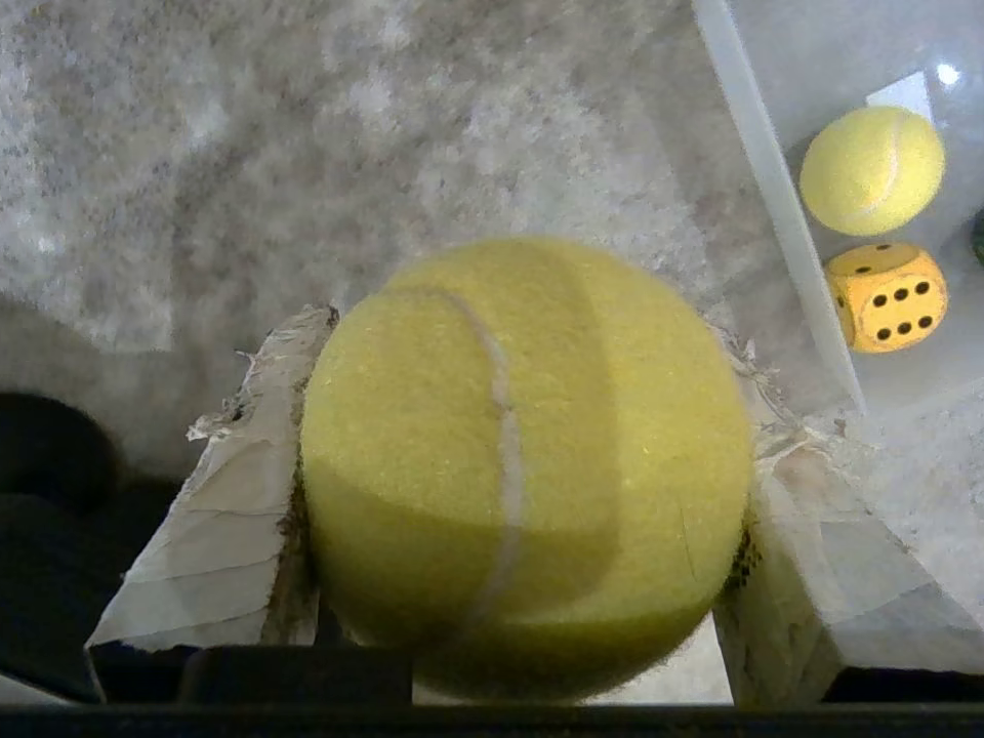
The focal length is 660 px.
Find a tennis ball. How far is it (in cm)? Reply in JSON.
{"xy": [874, 160], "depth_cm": 33.5}
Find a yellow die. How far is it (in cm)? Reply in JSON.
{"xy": [883, 278], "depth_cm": 36.5}
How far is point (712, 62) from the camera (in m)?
0.37
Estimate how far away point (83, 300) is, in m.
0.44
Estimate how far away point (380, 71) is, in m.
0.38
